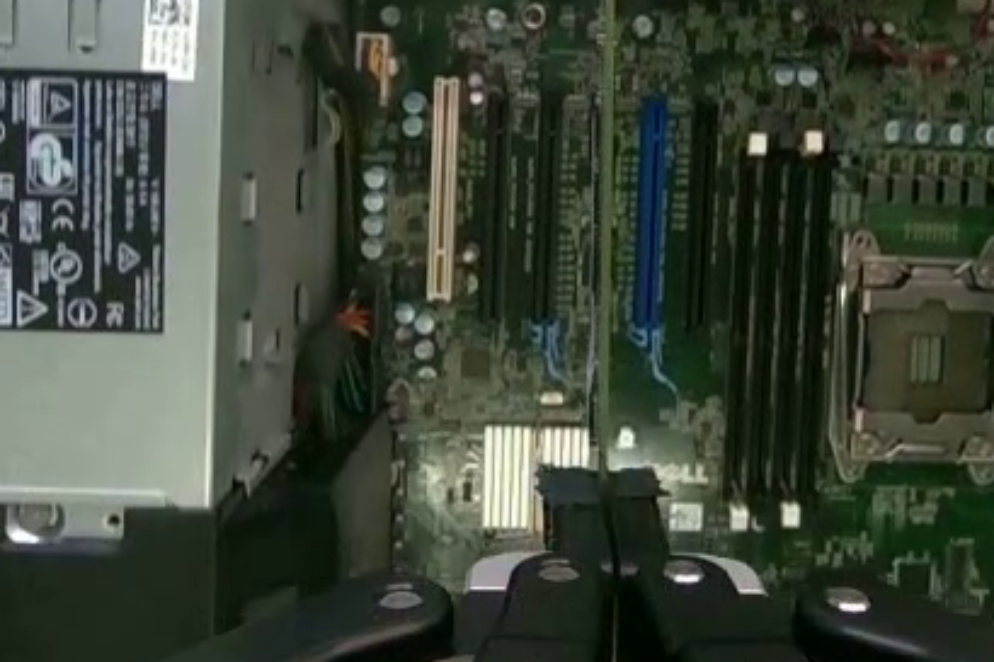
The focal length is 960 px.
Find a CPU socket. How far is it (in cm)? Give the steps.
Location: (927, 347)
Edges: (923, 462), (930, 258)
Size in the image = sqrt((930 - 923)**2 + (462 - 258)**2) = 204 px
Actual size ~ 8.3 cm
Distance from the camera = focal length * actual size / size in the image = 960 * 8.3 / 204 = 39.1 cm
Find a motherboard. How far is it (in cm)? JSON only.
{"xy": [786, 243], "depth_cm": 38.4}
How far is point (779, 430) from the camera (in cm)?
38.6
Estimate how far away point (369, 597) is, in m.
0.098
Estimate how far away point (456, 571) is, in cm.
38.7
